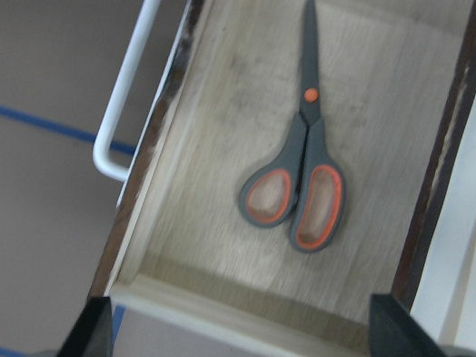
The handle @ (x=322, y=191) sits one hundred seventy-four millimetres from the gripper's fingertips.
For the TCP to aim directly at the blade @ (x=310, y=66), the required in-plane correction is sixty-seven millimetres right and one hundred six millimetres up.
The separation between the fingertips and the scissors @ (x=304, y=180) measures one hundred sixty-seven millimetres.
Measured along the approach axis, the fingertips are short of the blade @ (x=310, y=66) by one hundred seventy millimetres.
